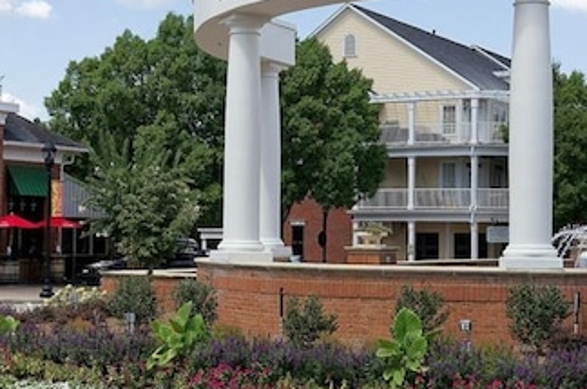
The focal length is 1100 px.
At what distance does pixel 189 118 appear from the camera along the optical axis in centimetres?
4221

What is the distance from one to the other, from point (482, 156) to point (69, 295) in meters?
34.1

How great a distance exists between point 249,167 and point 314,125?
84.3 feet

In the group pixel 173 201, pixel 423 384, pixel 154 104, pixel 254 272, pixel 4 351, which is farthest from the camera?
pixel 154 104

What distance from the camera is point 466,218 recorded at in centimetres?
5247

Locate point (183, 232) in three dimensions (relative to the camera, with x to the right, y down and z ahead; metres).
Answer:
(-2.52, 0.88, 25.36)

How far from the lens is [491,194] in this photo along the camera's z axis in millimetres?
52355

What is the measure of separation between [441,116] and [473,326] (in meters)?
40.0

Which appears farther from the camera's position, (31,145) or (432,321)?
(31,145)

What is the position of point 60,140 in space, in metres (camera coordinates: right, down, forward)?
(-9.67, -2.26, 46.04)

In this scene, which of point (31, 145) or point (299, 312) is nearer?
point (299, 312)

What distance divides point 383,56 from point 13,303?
28.7 m

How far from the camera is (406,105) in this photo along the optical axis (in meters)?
54.9

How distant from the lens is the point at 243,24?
18.9 m

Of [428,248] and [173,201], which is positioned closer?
[173,201]

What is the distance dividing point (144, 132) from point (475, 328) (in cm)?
2579

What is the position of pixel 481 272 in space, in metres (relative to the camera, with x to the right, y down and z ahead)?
(2.64, 1.10, 15.39)

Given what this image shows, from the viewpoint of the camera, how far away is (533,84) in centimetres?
1578

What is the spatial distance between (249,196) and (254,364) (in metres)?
7.27

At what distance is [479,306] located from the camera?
1528 centimetres

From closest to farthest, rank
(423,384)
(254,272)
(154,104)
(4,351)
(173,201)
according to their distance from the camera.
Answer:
(423,384) → (4,351) → (254,272) → (173,201) → (154,104)

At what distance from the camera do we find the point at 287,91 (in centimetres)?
4392

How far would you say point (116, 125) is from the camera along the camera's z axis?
4280 centimetres
